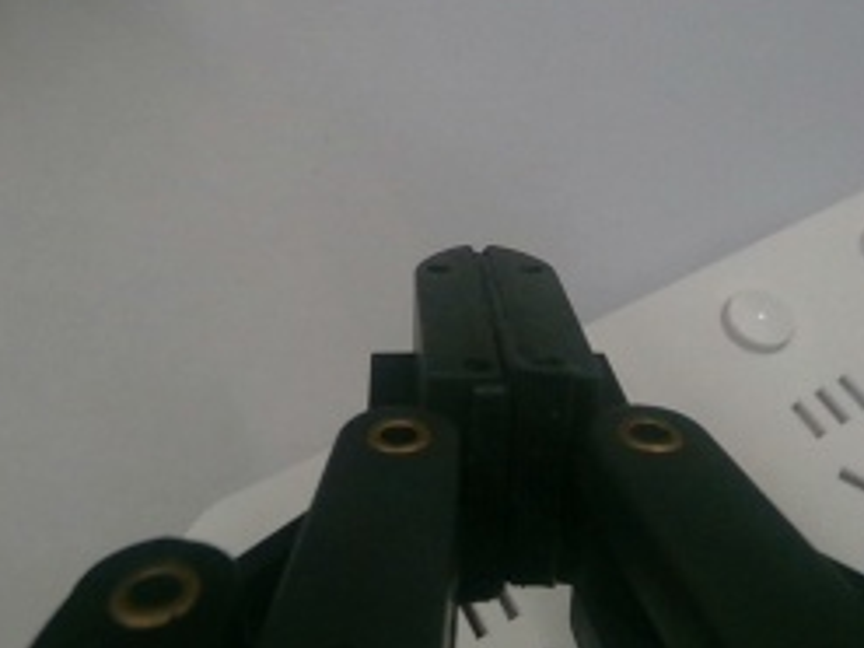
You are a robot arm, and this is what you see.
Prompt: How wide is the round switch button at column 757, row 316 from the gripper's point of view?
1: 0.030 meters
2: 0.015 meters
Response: 2

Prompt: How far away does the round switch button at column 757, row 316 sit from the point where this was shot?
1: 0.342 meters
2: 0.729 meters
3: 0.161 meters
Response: 3

